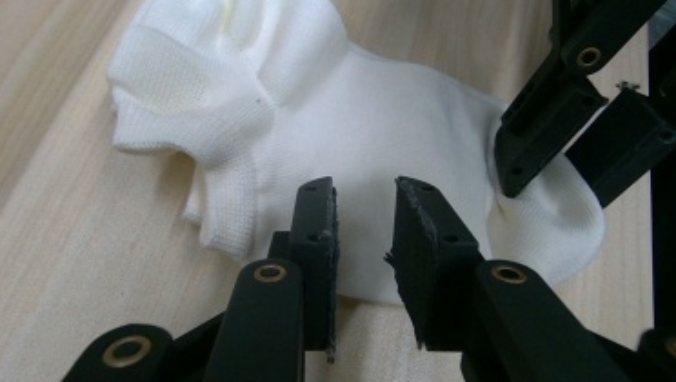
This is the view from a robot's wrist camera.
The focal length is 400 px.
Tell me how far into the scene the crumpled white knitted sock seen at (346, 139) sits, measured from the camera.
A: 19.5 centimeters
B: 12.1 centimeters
B: 12.1 centimeters
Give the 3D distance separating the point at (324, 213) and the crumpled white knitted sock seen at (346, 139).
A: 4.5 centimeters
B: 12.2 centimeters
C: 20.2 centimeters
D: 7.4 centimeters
A: 4.5 centimeters
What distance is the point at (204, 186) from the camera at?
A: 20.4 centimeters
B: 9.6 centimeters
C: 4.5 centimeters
B: 9.6 centimeters
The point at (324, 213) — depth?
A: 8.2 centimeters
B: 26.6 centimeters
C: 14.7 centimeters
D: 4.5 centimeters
A: 8.2 centimeters
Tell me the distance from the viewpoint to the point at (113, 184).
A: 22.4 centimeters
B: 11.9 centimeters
B: 11.9 centimeters
